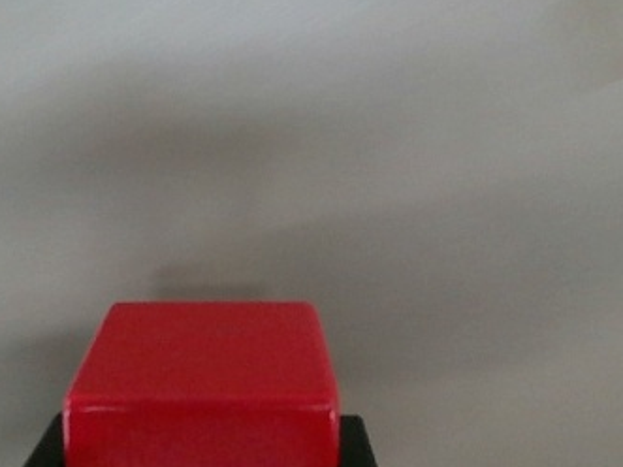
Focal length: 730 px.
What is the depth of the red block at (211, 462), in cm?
13.3
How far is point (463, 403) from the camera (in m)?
0.241
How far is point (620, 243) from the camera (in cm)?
23.6
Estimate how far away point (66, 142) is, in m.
0.218
